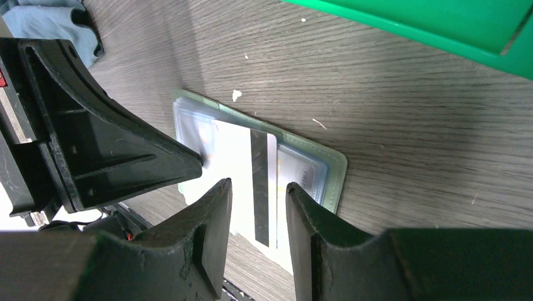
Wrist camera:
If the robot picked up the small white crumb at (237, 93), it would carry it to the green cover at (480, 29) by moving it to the right in the frame.
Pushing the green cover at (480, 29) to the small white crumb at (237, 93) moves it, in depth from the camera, farther
